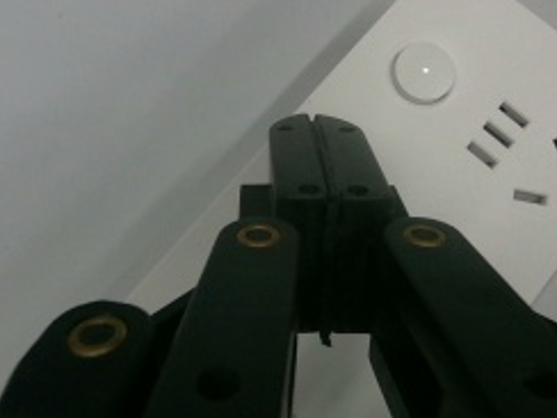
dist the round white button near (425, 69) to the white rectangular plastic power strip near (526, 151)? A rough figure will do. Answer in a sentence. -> The 3D distance between the round white button near (425, 69) and the white rectangular plastic power strip near (526, 151) comes to 0.03 m.
